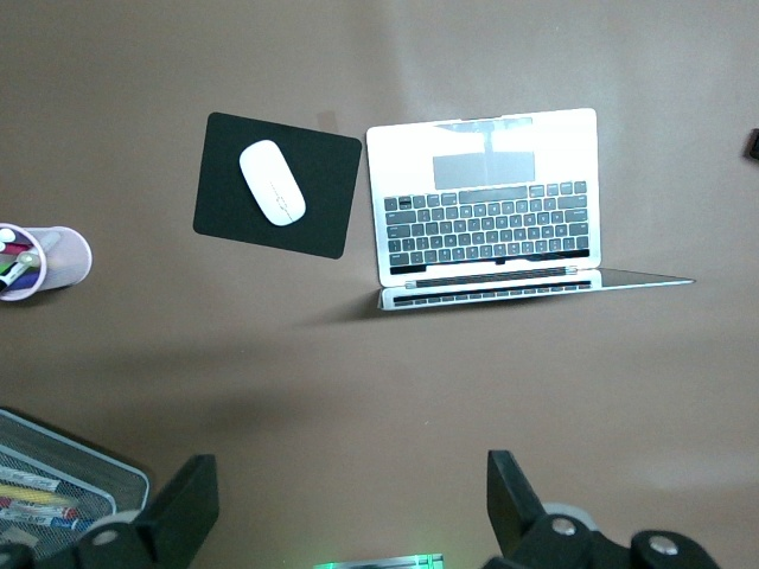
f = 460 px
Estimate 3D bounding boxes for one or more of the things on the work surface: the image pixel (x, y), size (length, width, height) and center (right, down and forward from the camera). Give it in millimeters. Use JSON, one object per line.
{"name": "silver laptop", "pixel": [501, 208], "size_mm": [375, 232, 101], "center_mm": [180, -100, 569]}

